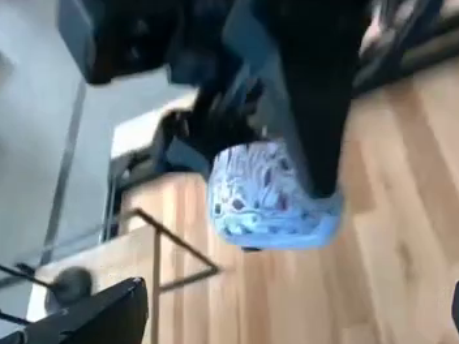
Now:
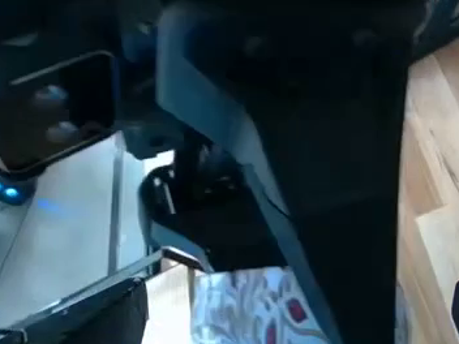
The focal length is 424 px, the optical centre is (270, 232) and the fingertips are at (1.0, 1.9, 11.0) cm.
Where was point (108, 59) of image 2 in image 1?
[178, 15]
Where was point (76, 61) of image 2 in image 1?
[161, 11]
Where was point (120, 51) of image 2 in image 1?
[191, 10]
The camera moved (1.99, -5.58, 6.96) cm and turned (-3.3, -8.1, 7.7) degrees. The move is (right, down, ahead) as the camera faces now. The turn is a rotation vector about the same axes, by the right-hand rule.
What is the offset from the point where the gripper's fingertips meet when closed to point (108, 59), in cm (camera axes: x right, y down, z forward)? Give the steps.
Same point in image 1: (178, 15)
Lens distortion: small
Corrected for the turn = (178, 15) rotated by (3.3, 8.1, -7.7) degrees = (207, 0)
Shift in x = 207 − 108 = 99 px
Pixels from centre = 207 − 270 = -63 px
Depth = (focal length × move right − pixels from centre × move ahead) ÷ shift = (424 × 1.99 − (-63) × 6.96) ÷ 99 = (843.76 − (-438.48)) ÷ 99 = 1282.24 ÷ 99 = 13.0 cm
Right of the camera = (x − centre x) × depth ÷ focal length = (108 − 270) × 13.0 ÷ 424 = -5.0 cm
Down from the camera = (y − centre y) × depth ÷ focal length = (59 − 232) × 13.0 ÷ 424 = -5.3 cm
Offset = (right, down, depth) − fingertips = (-5.0, -5.3, 13.0) − (1.0, 1.9, 11.0) = (-6.0, -7.2, 2.0) cm
Between the fingers? no
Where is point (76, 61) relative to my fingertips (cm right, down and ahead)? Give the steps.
Same point in image 1: (161, 11)
Lens distortion: small
Corrected for the turn = (161, 11) rotated by (3.3, 8.1, -7.7) degrees = (191, -1)
Shift in x = 191 − 76 = 115 px
Pixels from centre = 191 − 270 = -79 px
Depth = (focal length × move right − pixels from centre × move ahead) ÷ shift = (424 × 1.99 − (-79) × 6.96) ÷ 115 = (843.76 − (-549.84)) ÷ 115 = 1393.6 ÷ 115 = 12.1 cm
Right of the camera = (x − centre x) × depth ÷ focal length = (76 − 270) × 12.1 ÷ 424 = -5.5 cm
Down from the camera = (y − centre y) × depth ÷ focal length = (61 − 232) × 12.1 ÷ 424 = -4.9 cm
Offset = (right, down, depth) − fingertips = (-5.5, -4.9, 12.1) − (1.0, 1.9, 11.0) = (-6.5, -6.8, 1.1) cm
Between the fingers? no
